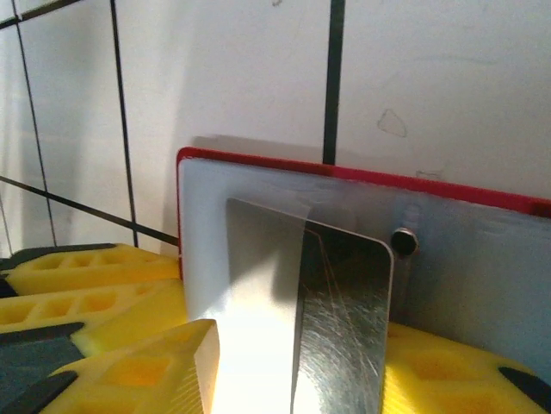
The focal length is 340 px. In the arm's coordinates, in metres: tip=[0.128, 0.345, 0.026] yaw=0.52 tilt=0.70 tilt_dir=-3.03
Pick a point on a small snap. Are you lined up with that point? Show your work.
Small snap: at (403, 241)
Spot straight below the gripper: (282, 336)
Error right in the picture: about 0.027 m
Error up in the picture: about 0.027 m
Picture right, in the arm's axes = (cos(yaw), sin(yaw)) = (cos(0.52), sin(0.52)) = (0.868, 0.497)
Picture up, in the arm's axes = (-sin(yaw), cos(yaw)) = (-0.497, 0.868)
Move = error right * picture right + error up * picture up = 0.027 * (0.868, 0.497) + 0.027 * (-0.497, 0.868) = (0.010, 0.037) m
Goal = tip + move = (0.128, 0.345) + (0.010, 0.037) = (0.138, 0.382) m
Length of the move = sqrt(0.010^2 + 0.037^2) = 0.038 m
Lined up (within 0.02 m)? 0.038 >= 0.02, so no
